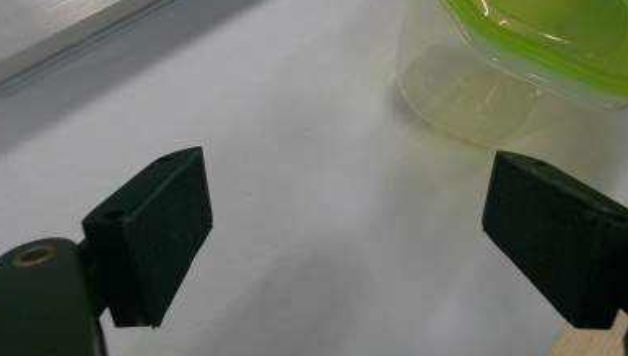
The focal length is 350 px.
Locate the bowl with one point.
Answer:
[540,56]

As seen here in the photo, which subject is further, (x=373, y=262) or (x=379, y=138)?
(x=379, y=138)

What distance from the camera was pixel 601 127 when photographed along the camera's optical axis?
0.558ft

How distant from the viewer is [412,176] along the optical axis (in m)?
0.158

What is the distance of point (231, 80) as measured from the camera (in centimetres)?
19.1

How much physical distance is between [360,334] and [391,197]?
57mm

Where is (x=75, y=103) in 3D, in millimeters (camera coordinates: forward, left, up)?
(186, 124, 39)

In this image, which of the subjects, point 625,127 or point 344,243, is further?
point 625,127

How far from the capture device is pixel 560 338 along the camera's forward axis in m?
0.124

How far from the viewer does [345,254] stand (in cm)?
14.1

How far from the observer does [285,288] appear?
135mm

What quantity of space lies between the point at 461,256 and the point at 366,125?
0.242 feet

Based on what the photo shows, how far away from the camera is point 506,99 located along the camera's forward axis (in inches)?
7.08

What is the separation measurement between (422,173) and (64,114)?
181 mm

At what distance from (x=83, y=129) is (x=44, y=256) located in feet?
0.440

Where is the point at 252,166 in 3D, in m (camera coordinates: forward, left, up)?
(0.163, 0.028, 0.005)

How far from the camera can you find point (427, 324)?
126 mm

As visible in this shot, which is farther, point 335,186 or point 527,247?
point 335,186
